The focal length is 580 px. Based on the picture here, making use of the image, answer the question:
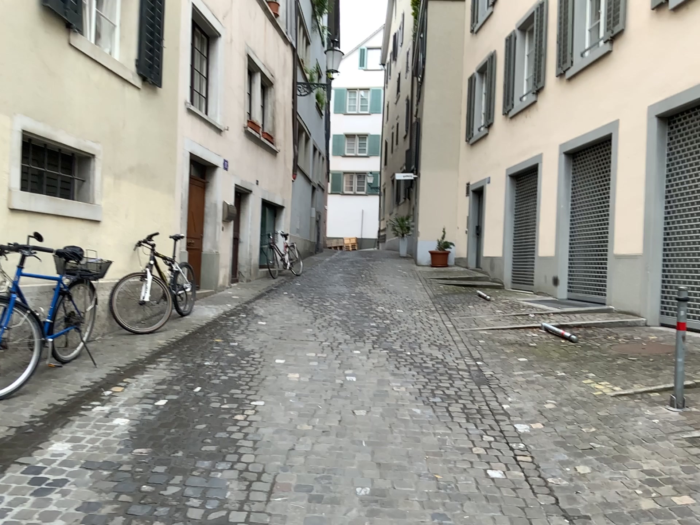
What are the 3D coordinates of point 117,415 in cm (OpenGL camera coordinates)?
(-147, -99, -378)

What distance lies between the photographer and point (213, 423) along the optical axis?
371 cm

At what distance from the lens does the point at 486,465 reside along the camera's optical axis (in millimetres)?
3262

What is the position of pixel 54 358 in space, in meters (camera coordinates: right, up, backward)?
(-2.44, -0.80, -4.91)

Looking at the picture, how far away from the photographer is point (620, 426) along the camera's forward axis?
12.4 feet

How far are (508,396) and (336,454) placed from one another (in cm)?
175

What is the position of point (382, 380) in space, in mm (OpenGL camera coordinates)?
(323, -985, -4891)

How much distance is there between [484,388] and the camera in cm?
470

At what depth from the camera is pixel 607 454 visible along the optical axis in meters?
3.40

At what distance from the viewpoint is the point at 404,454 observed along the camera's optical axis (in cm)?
337

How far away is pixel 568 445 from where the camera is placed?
11.6 feet

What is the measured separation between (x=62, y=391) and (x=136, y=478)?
63.1 inches

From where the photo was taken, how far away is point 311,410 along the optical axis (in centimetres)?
405

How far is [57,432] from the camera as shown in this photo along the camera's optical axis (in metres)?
3.46
